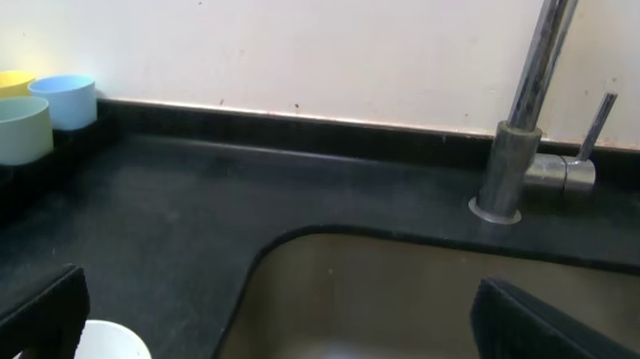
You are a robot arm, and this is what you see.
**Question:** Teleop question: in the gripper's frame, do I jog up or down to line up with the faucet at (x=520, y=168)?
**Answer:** Down.

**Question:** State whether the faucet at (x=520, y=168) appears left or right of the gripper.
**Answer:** Right.

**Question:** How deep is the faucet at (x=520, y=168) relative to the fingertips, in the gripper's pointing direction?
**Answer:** 0.238 m.

